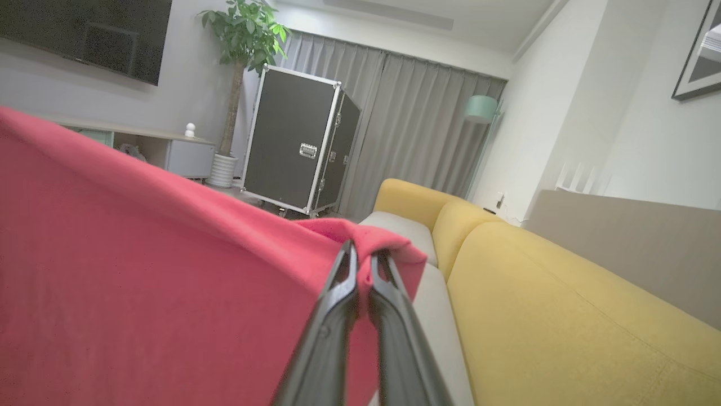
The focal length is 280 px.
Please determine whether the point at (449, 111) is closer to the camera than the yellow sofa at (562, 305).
no
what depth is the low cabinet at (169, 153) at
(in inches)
Roughly 87.8 inches from the viewpoint.
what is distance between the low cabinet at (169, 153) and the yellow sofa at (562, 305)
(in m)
approx 2.692 meters
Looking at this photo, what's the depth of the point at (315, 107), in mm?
Close to 2339 millimeters.
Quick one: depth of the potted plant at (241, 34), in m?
Its depth is about 2.582 meters.
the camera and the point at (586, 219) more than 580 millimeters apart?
yes
